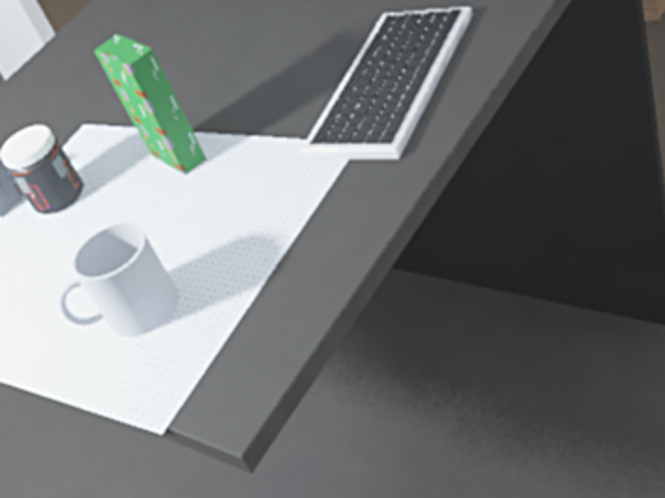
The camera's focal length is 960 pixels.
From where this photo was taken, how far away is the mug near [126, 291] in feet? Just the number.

3.3

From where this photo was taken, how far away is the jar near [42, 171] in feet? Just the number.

4.1

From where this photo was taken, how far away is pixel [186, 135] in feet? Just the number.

4.1

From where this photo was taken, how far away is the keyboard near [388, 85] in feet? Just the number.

4.1

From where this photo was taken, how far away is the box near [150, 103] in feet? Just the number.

3.9

